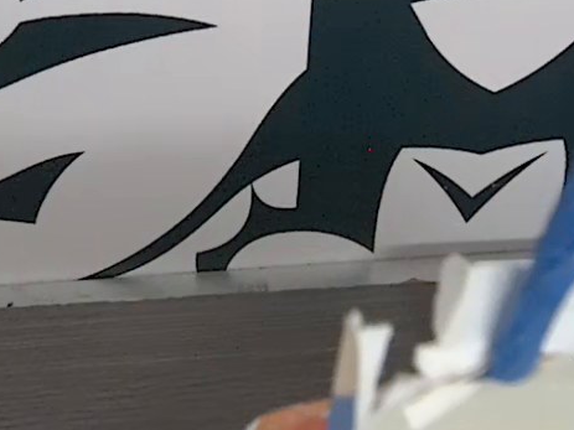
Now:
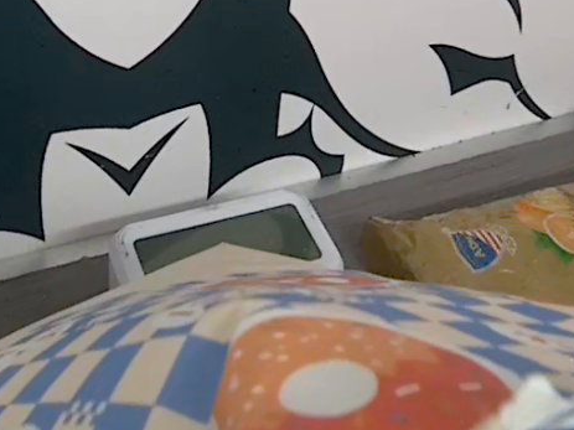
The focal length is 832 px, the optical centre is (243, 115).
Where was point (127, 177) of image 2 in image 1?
[468, 204]
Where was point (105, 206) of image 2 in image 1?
[440, 229]
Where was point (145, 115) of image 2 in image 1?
[501, 143]
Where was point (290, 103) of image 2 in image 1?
out of view
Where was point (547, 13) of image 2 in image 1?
out of view
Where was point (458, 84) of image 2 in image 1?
out of view
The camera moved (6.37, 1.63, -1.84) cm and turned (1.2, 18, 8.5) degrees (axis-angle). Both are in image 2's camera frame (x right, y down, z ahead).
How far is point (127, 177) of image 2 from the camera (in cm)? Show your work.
Same point in image 1: (468, 204)
Lens distortion: small
Corrected for the turn = (468, 204) rotated by (-1.2, -18, -8.5) degrees = (214, 204)
Disparity in x = 214 - 127 = 87 px
Pixels from centre = 214 - 243 = -29 px
Depth = (focal length * move right - pixels from centre * move ahead) / disparity = (832 * 6.37 - (-29) * (-1.84)) / 87 = (5299.84 - 53.36) / 87 = 5246.48 / 87 = 60.3 cm
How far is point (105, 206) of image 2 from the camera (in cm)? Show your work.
Same point in image 1: (440, 229)
Lens distortion: small, but non-square pixels can throw off triangulation
Estimated depth: about 60.8 cm
